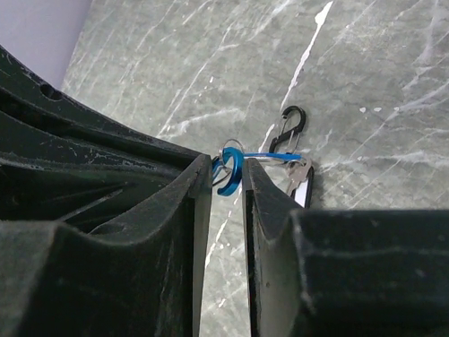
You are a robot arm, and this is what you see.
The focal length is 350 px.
- Under 3 inches from my fingertips to the black clip seen at [286, 135]?
- No
